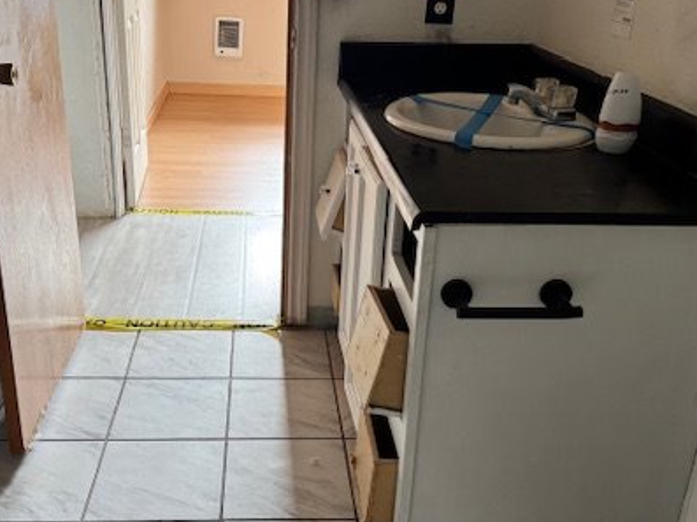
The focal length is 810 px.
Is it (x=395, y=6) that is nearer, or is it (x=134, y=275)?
(x=395, y=6)

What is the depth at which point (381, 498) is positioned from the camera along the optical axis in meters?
1.43

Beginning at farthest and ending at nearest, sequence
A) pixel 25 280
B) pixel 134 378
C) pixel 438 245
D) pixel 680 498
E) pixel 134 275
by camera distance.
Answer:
pixel 134 275 → pixel 134 378 → pixel 25 280 → pixel 680 498 → pixel 438 245

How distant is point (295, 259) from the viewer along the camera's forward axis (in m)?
2.44

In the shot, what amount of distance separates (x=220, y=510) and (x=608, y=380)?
0.86 meters

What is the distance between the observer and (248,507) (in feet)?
5.66

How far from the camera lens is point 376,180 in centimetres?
162

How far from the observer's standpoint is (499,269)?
4.04 feet

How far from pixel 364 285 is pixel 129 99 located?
198 centimetres

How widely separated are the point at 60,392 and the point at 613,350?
1.45 metres

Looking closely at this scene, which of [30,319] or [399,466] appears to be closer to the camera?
[399,466]

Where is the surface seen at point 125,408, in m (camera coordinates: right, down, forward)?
(-0.58, 0.38, 2.06)

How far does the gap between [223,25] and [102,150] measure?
8.89 ft

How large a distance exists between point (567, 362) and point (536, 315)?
0.12 m

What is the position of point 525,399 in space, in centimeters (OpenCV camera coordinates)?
(29, 23, 134)

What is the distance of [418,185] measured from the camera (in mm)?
1290

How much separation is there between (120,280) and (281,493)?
1.30 m

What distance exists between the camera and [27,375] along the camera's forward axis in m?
1.83

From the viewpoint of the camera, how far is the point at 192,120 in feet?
17.0

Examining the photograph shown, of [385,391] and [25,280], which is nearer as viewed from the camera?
[385,391]

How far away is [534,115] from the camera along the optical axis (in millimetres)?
1799

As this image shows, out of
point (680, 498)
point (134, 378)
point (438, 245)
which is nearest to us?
point (438, 245)

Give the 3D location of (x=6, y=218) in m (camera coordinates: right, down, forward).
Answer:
(-0.74, -0.09, 1.70)
